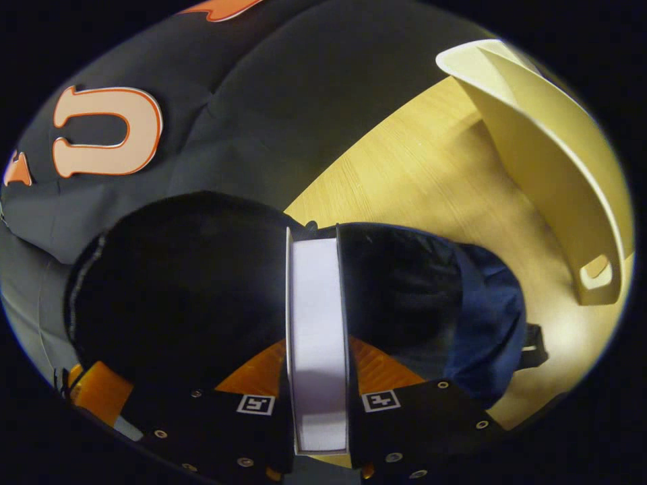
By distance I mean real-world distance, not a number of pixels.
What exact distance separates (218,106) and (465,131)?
1.335 feet

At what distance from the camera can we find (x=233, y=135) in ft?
1.106

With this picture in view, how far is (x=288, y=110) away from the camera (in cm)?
31.8

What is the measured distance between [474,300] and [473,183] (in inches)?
7.29

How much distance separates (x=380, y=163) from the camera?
388 mm

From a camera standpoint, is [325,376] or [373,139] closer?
[325,376]

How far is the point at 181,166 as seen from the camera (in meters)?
0.357

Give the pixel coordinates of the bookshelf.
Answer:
(550,168)

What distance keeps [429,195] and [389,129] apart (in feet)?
0.665

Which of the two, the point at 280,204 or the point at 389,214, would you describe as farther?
the point at 280,204

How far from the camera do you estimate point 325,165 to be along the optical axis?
0.501 metres

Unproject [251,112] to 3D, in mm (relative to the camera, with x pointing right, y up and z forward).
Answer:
(-120, 259, 299)

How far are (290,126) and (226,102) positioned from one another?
139 millimetres

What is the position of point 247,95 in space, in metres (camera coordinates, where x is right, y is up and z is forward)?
(-0.118, 0.275, 0.263)

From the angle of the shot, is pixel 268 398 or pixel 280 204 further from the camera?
pixel 280 204

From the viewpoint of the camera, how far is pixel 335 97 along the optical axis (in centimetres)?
31.1

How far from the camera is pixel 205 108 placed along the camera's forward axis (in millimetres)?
257

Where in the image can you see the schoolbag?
(180, 283)

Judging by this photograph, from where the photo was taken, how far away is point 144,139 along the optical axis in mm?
250
